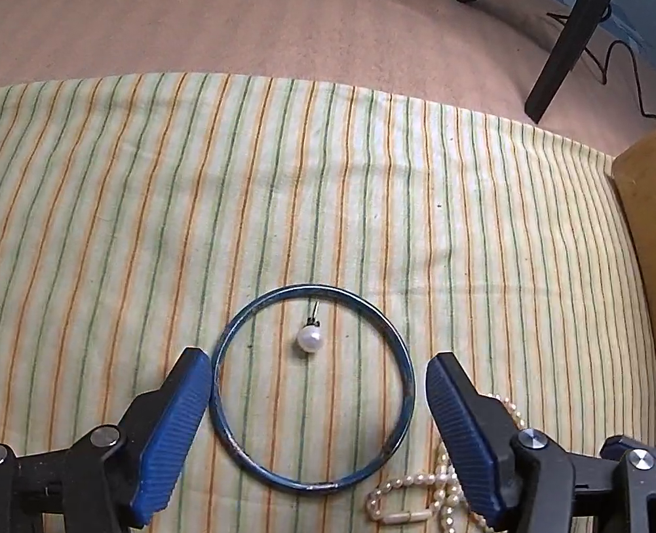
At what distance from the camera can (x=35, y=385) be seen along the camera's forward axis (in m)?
0.102

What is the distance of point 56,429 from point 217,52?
175 millimetres

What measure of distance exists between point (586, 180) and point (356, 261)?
0.173 meters

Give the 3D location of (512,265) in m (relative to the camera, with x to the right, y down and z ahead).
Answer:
(0.083, 0.000, 0.170)

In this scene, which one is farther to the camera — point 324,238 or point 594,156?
point 594,156

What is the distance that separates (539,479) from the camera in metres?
0.063

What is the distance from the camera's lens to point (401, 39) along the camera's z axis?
0.215 meters

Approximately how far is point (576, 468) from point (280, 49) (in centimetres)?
20.8

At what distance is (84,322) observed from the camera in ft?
0.375

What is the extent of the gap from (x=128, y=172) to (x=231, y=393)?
8.9 cm

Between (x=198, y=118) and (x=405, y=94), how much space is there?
0.351 ft

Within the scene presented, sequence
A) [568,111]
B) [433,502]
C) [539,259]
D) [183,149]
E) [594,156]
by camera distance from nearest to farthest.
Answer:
[433,502] → [183,149] → [539,259] → [594,156] → [568,111]

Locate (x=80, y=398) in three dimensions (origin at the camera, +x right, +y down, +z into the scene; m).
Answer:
(-0.078, 0.043, 0.106)

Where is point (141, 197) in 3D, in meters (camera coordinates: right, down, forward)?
(-0.067, -0.025, 0.134)

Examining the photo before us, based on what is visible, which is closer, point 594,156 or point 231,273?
point 231,273

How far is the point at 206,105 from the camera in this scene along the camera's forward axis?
0.155m

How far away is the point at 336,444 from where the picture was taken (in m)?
0.124

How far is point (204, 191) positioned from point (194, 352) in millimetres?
62

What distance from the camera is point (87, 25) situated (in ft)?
0.522

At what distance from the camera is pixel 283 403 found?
0.125 meters

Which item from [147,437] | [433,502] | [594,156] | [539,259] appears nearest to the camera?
[147,437]

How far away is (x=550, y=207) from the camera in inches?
7.56

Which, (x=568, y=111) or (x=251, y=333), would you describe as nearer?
(x=251, y=333)
